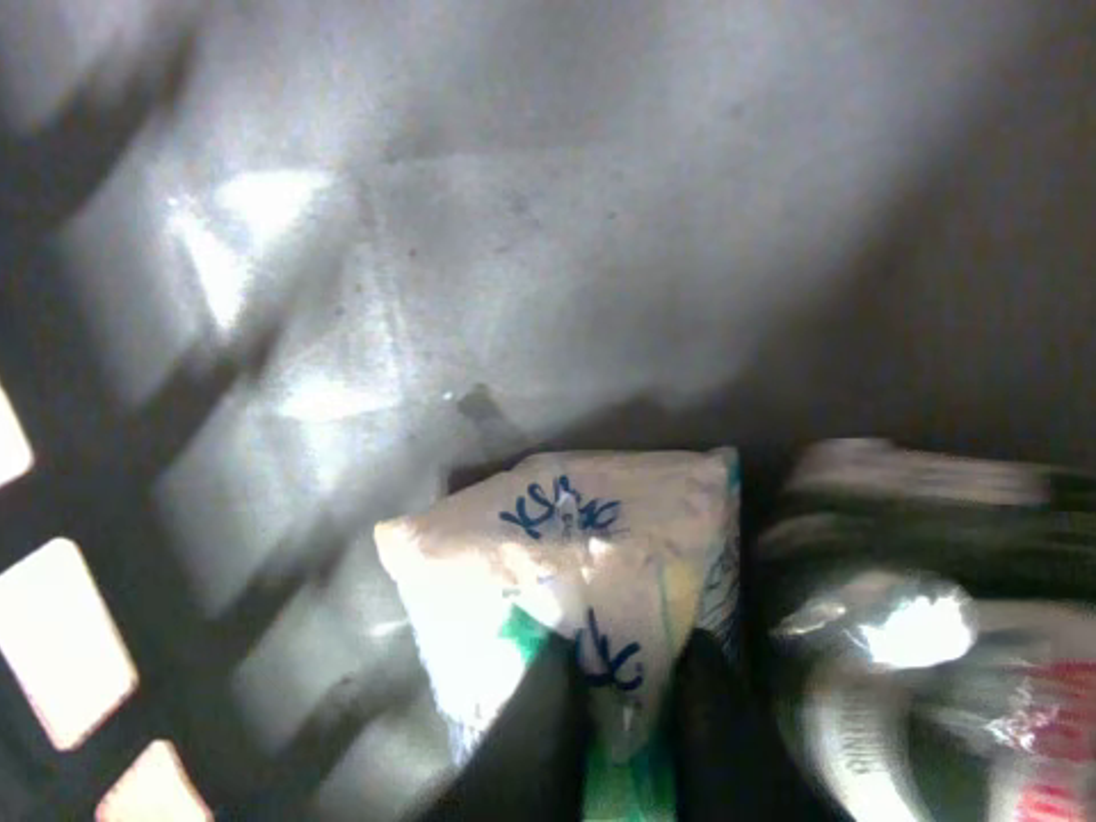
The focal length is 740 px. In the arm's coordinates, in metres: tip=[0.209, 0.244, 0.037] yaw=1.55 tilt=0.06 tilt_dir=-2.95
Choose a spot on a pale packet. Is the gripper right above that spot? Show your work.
Pale packet: pixel (565, 549)
Going straight down, the gripper lands at: (609, 675)
Error right in the picture: about -0.005 m
Error up in the picture: about 0.020 m
Picture right, in the arm's axes = (cos(yaw), sin(yaw)) = (cos(1.55), sin(1.55)) = (0.021, 1.000)
Picture up, in the arm's axes = (-sin(yaw), cos(yaw)) = (-1.000, 0.021)
Move = error right * picture right + error up * picture up = -0.005 * (0.021, 1.000) + 0.020 * (-1.000, 0.021) = (-0.020, -0.005) m
Goal = tip + move = (0.209, 0.244) + (-0.020, -0.005) = (0.189, 0.239) m
Length of the move = sqrt((-0.020)^2 + (-0.005)^2) = 0.021 m
Lined up (within 0.02 m)? 0.021 >= 0.02, so no
